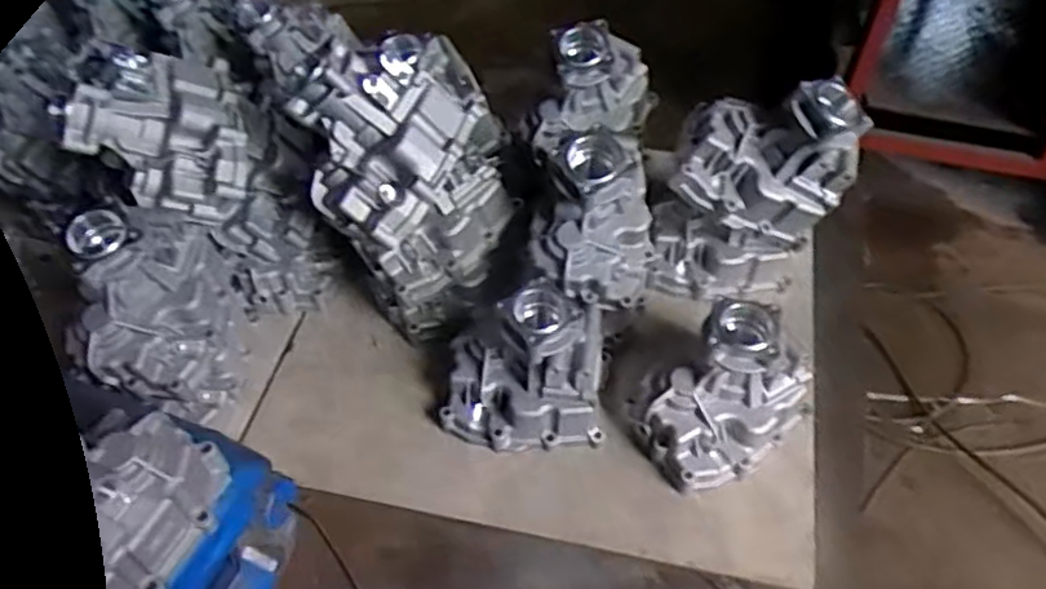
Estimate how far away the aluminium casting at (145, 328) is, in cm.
108.1
